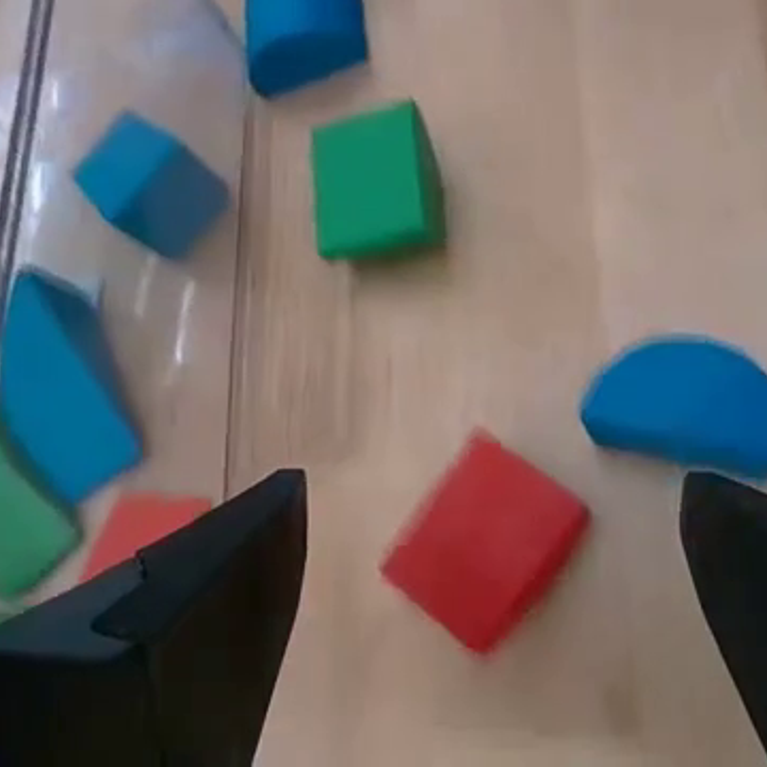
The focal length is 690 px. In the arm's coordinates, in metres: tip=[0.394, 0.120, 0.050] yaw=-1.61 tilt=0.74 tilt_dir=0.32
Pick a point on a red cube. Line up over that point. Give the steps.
Red cube: pixel (480, 540)
Spot straight below the gripper: (540, 536)
Offset right in the picture ≈ -0.012 m
Offset up in the picture ≈ 0.000 m
Picture right, in the arm's axes = (cos(yaw), sin(yaw)) = (cos(-1.61), sin(-1.61)) = (-0.039, -0.999)
Picture up, in the arm's axes = (-sin(yaw), cos(yaw)) = (0.999, -0.039)
Move = offset right · picture right + offset up · picture up = -0.012 · (-0.039, -0.999) + 0.000 · (0.999, -0.039) = (0.000, 0.012) m
New position = tip + move = (0.394, 0.120) + (0.000, 0.012) = (0.394, 0.132) m
Length of the move = √(0.000² + 0.012²) = 0.012 m
Lined up before the move (within 0.02 m)? 0.012 < 0.02, so yes
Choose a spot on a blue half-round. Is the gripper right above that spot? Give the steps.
Blue half-round: pixel (687, 405)
Spot straight below the gripper: (540, 536)
Offset right in the picture ≈ 0.030 m
Offset up in the picture ≈ 0.022 m
Picture right, in the arm's axes = (cos(yaw), sin(yaw)) = (cos(-1.61), sin(-1.61)) = (-0.039, -0.999)
Picture up, in the arm's axes = (-sin(yaw), cos(yaw)) = (0.999, -0.039)
Move = offset right · picture right + offset up · picture up = 0.030 · (-0.039, -0.999) + 0.022 · (0.999, -0.039) = (0.021, -0.031) m
New position = tip + move = (0.394, 0.120) + (0.021, -0.031) = (0.415, 0.089) m
Length of the move = √(0.021² + (-0.031)²) = 0.037 m
Lined up (within 0.02 m)? 0.037 ≥ 0.02, so no
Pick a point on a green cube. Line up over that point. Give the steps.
Green cube: pixel (373, 184)
Spot straight below the gripper: (540, 536)
Offset right in the picture ≈ -0.037 m
Offset up in the picture ≈ 0.090 m
Picture right, in the arm's axes = (cos(yaw), sin(yaw)) = (cos(-1.61), sin(-1.61)) = (-0.039, -0.999)
Picture up, in the arm's axes = (-sin(yaw), cos(yaw)) = (0.999, -0.039)
Move = offset right · picture right + offset up · picture up = -0.037 · (-0.039, -0.999) + 0.090 · (0.999, -0.039) = (0.091, 0.033) m
New position = tip + move = (0.394, 0.120) + (0.091, 0.033) = (0.485, 0.153) m
Length of the move = √(0.091² + 0.033²) = 0.097 m
Lined up before the move (within 0.02 m)? 0.097 ≥ 0.02, so no
